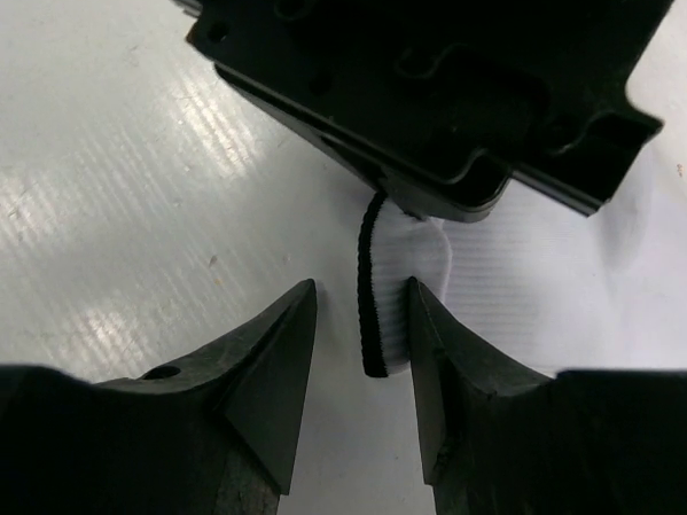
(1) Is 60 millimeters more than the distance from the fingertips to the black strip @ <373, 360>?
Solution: yes
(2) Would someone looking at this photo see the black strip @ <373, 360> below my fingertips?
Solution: yes
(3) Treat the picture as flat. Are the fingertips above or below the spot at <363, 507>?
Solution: above
